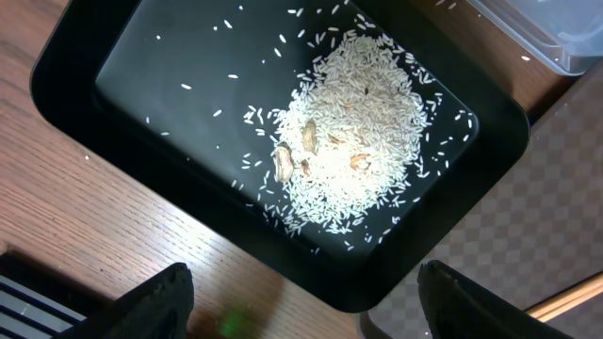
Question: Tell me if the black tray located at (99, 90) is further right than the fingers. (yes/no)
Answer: No.

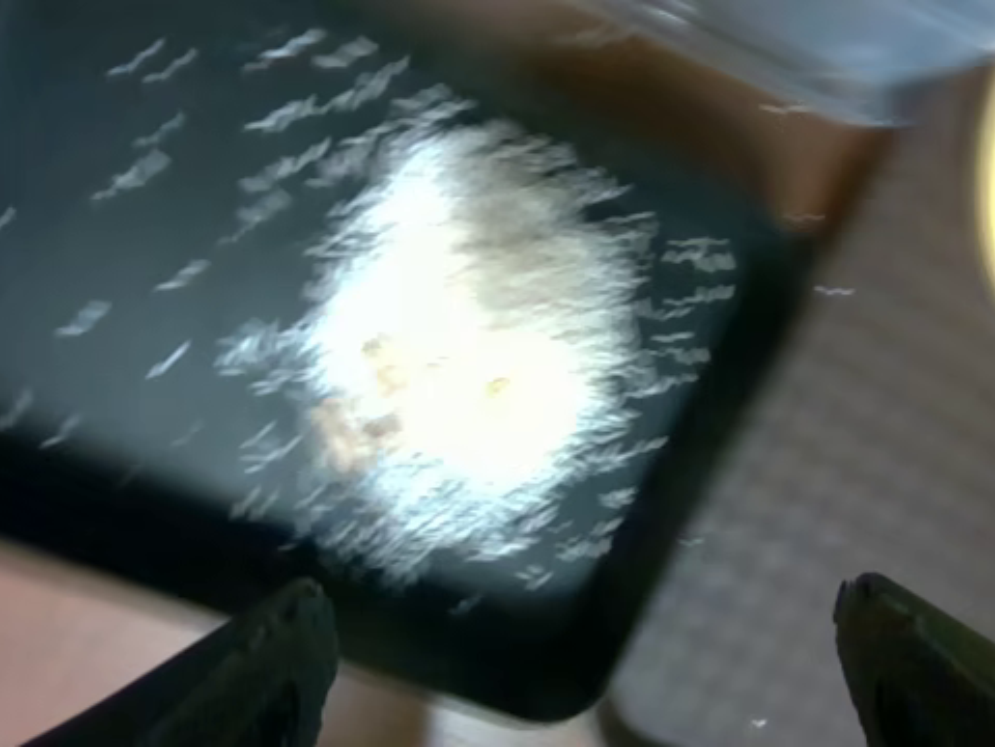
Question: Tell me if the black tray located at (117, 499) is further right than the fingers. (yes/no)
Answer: No.

